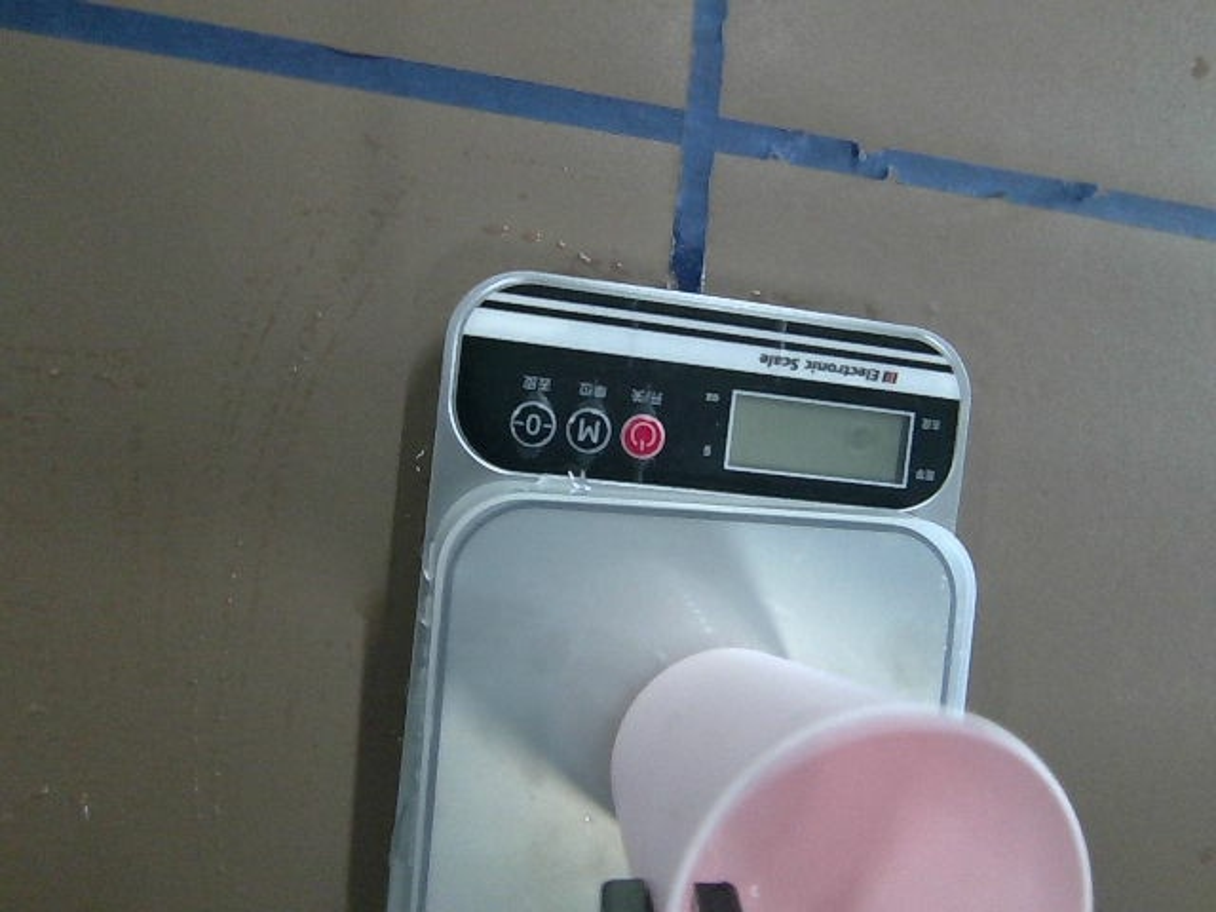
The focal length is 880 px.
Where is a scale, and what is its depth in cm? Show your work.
Position in the image: (677, 474)
Edges: (423, 588), (969, 644)
Span in pixels = sqrt((969 - 423)^2 + (644 - 588)^2) = 549 px
True span: about 14.7 cm
Depth = focal length * true span / span in pixels = 880 * 14.7 / 549 = 23.6 cm
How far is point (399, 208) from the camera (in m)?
0.234
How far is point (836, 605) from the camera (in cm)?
23.2
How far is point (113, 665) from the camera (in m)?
0.224
